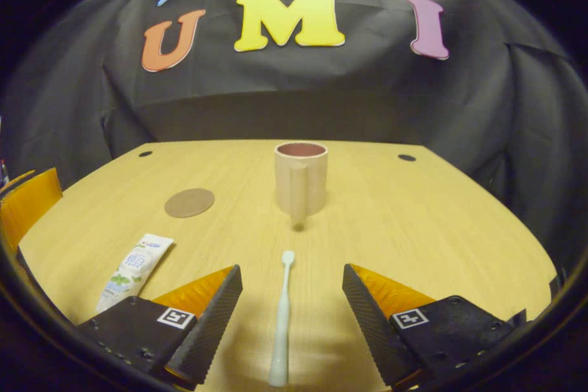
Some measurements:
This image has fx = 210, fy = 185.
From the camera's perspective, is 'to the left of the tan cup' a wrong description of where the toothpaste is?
no
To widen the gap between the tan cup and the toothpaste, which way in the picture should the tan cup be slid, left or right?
right
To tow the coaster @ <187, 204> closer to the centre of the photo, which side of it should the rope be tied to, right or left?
right
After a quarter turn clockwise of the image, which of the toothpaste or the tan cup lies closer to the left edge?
the toothpaste
